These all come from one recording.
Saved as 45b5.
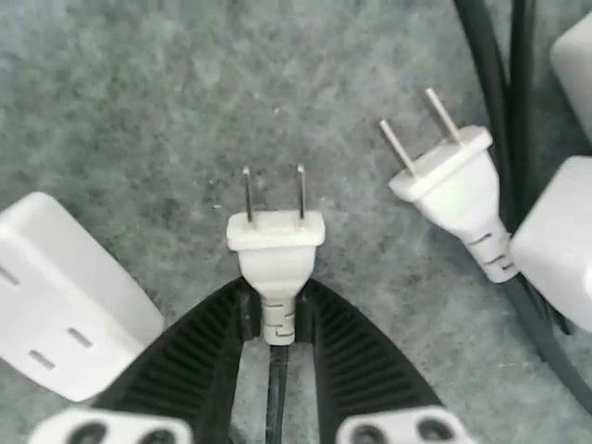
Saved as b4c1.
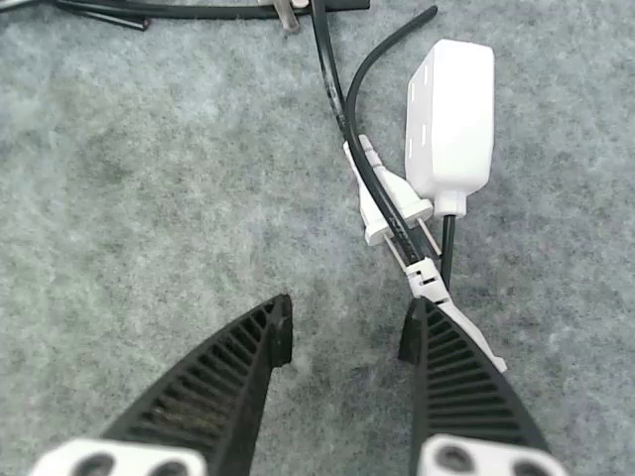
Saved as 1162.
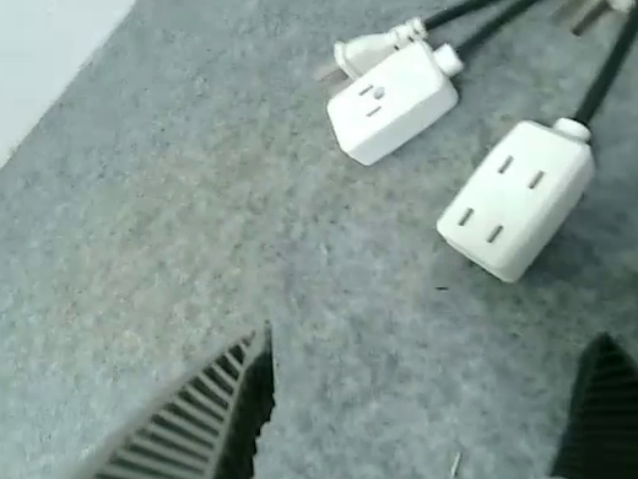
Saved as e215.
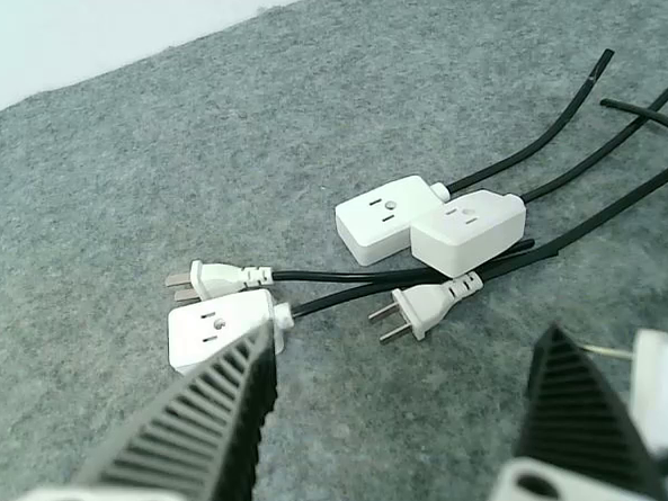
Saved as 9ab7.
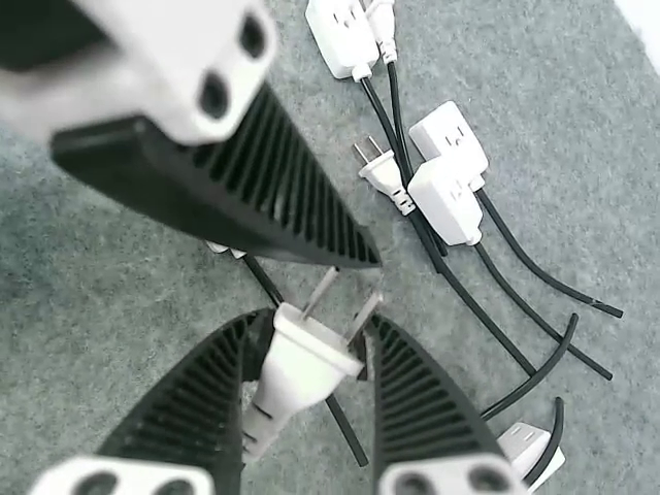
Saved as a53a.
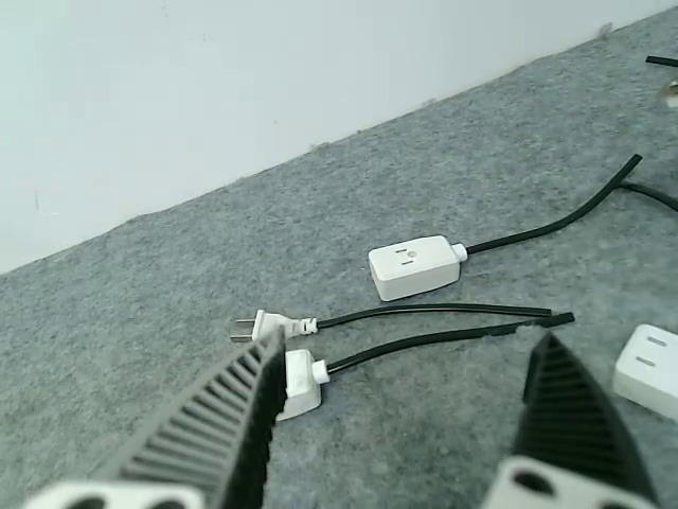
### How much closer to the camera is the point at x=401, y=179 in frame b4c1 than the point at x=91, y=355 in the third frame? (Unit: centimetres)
16.8 cm

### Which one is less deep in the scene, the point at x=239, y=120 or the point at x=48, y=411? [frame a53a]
the point at x=48, y=411

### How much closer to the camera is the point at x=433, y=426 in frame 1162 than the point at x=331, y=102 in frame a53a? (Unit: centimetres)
25.9 cm

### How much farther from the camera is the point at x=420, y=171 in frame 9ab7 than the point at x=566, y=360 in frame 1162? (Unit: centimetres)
10.6 cm

